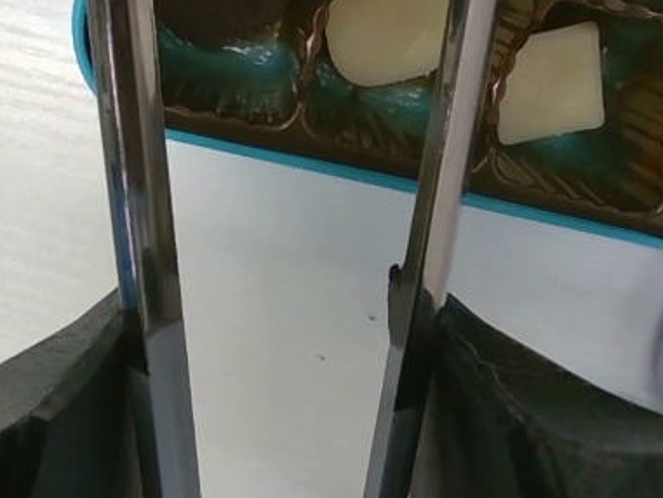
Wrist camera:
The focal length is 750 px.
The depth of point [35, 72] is 20 centimeters.
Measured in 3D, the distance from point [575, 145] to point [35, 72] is 14 centimeters.
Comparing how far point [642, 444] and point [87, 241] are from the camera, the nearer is point [642, 444].
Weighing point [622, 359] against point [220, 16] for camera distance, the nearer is point [220, 16].
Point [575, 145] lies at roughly 19 centimeters from the camera.
